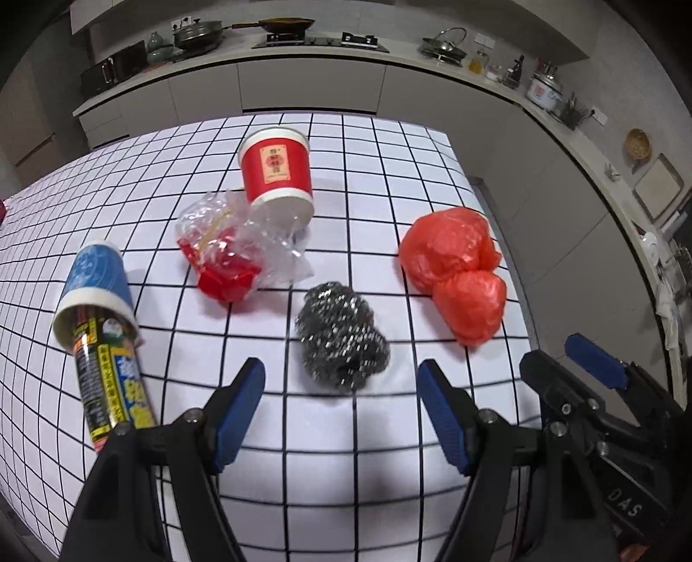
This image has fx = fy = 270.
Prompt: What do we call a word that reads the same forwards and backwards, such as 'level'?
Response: A word that reads the same both ways is called a palindrome.

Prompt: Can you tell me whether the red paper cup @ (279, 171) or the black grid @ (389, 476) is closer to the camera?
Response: The black grid is in front.

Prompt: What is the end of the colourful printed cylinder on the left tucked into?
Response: A blue paper cup

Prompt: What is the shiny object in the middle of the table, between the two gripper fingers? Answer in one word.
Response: Scourer

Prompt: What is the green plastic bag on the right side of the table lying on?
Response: The plastic bag on the right side of the table is red, not green, and it lies on a white surface with black grid lines.

